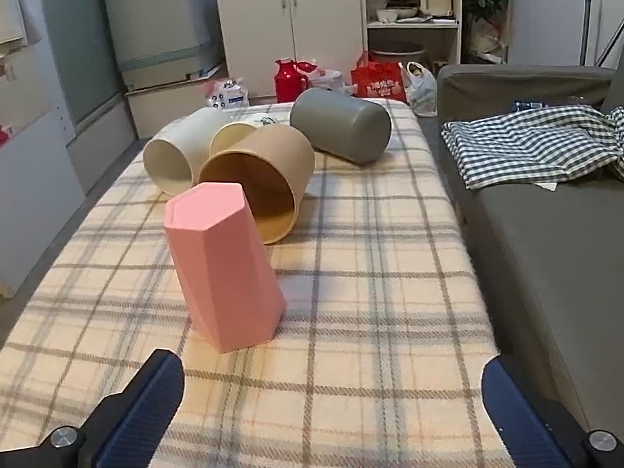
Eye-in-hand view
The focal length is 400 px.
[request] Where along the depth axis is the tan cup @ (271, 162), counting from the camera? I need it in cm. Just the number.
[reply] 28.7
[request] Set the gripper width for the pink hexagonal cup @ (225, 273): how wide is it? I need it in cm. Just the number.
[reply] 5.4
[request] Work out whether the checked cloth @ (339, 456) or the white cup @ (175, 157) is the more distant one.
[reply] white cup
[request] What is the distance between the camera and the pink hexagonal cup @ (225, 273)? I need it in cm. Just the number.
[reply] 21.7
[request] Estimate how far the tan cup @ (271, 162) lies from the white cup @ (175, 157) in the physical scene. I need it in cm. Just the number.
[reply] 18.1
